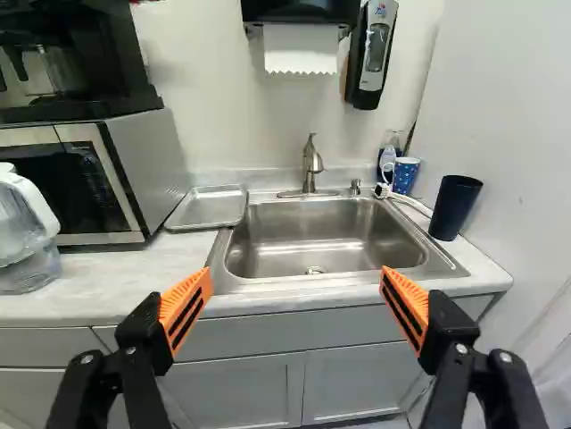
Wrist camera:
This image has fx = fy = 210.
farther one between the patterned cup and the pale countertop: the patterned cup
the patterned cup physical width: 7.7cm
deeper of the metal tray and the paper towel dispenser: the metal tray
measured distance the faucet to the paper towel dispenser: 36.4cm
